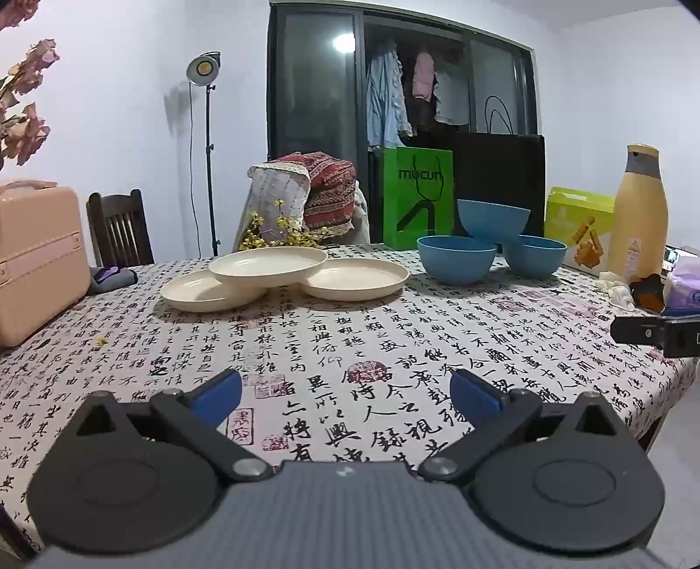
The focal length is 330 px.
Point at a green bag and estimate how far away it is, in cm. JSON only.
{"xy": [419, 204], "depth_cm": 84.4}
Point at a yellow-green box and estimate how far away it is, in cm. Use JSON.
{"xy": [579, 218], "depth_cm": 65.3}
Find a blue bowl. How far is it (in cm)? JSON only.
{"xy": [455, 261], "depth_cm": 53.0}
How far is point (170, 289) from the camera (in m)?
0.527
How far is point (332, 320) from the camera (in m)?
0.449
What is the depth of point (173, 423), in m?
0.071
